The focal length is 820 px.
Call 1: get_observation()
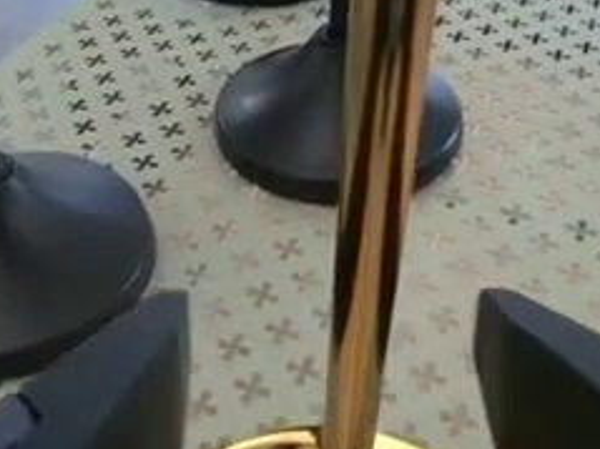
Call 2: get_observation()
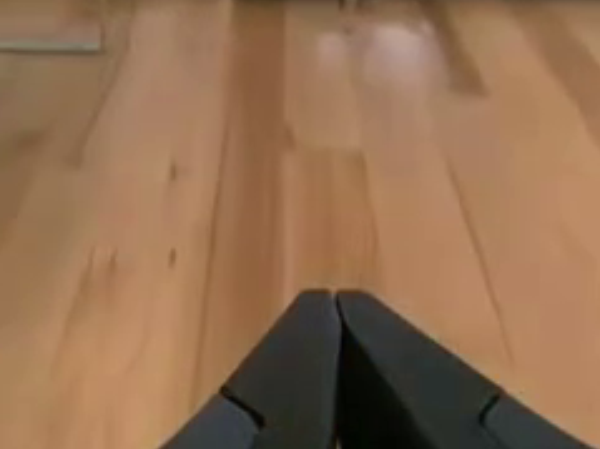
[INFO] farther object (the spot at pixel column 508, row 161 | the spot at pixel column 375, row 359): spot at pixel column 508, row 161
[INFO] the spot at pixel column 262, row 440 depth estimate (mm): 67
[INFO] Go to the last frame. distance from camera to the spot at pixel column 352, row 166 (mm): 459
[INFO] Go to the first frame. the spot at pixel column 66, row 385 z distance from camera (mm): 77
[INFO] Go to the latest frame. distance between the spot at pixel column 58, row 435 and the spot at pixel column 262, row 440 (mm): 243
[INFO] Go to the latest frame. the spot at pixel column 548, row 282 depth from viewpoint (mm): 374
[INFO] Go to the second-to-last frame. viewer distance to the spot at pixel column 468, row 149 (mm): 225
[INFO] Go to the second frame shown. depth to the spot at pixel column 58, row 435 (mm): 288
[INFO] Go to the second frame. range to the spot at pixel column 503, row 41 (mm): 634
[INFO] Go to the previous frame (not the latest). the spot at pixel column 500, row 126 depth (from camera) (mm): 233
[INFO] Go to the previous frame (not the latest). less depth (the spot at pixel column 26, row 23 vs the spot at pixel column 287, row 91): spot at pixel column 287, row 91
